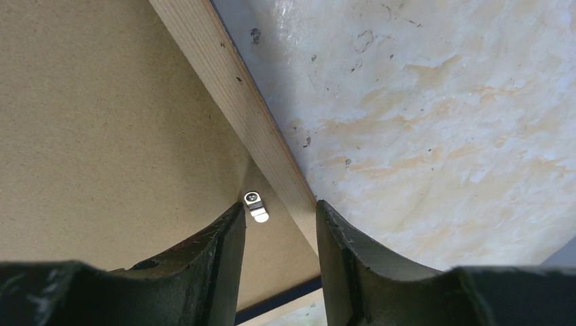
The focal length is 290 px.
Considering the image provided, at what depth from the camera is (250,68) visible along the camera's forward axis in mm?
117

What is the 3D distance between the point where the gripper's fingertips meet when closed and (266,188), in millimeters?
11

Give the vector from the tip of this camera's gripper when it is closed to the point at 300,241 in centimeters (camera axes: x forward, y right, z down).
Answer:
(3.5, 1.2, 2.7)

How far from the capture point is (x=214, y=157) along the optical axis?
13.0 centimetres

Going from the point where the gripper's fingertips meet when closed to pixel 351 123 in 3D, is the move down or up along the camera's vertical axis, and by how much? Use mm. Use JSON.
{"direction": "up", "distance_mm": 41}

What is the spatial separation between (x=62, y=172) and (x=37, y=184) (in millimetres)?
11

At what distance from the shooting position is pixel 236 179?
141mm

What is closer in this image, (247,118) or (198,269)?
(198,269)

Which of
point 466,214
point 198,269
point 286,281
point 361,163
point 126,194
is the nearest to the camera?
point 198,269

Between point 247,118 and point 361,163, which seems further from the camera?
point 361,163

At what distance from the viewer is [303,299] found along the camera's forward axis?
21.4cm

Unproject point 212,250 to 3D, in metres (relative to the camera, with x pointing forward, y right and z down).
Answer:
(0.084, -0.022, 0.025)

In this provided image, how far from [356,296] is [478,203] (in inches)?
8.15

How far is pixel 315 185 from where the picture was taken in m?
0.168

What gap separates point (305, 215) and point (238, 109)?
0.074 metres

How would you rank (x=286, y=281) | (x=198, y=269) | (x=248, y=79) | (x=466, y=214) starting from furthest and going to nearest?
(x=466, y=214) → (x=286, y=281) → (x=248, y=79) → (x=198, y=269)

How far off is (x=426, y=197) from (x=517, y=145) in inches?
2.60

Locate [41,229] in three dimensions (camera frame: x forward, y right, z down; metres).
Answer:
(0.127, -0.108, 0.028)

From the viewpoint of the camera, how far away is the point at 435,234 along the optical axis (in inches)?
9.35

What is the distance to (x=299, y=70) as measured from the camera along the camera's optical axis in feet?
0.401

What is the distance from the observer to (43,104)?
0.097 m

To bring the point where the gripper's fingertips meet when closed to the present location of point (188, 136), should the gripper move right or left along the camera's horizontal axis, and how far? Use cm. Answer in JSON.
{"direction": "left", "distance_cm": 3.7}

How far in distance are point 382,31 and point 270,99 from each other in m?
0.054

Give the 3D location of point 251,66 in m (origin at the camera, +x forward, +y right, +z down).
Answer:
(0.116, -0.015, -0.039)

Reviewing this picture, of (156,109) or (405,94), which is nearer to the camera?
(156,109)

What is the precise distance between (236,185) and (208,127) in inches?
1.38

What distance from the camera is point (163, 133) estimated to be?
11.6 centimetres
